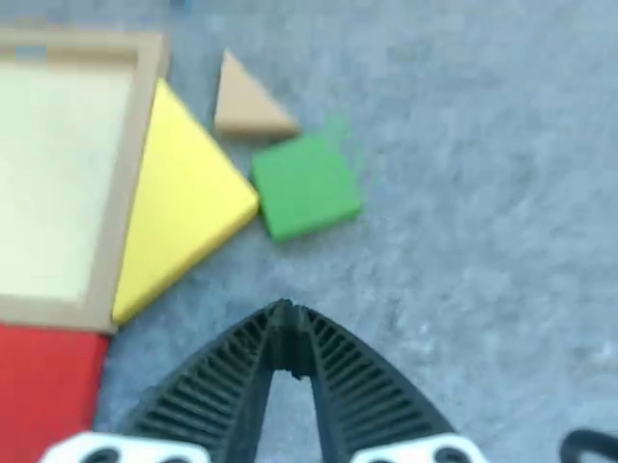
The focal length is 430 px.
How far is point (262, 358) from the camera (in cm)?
10.3
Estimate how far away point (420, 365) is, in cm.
15.5
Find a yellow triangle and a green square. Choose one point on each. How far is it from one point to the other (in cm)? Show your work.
Yellow triangle: at (184, 206), depth ≈ 16.4 cm
Green square: at (306, 186), depth ≈ 16.3 cm
Gap across the image ≈ 4.7 cm
Depth gap = 16.4 - 16.3 = 0.1 cm
Distance = sqrt(gap across the image^2 + depth gap^2) = sqrt(4.7^2 + 0.1^2) = 4.7 cm
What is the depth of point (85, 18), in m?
0.197
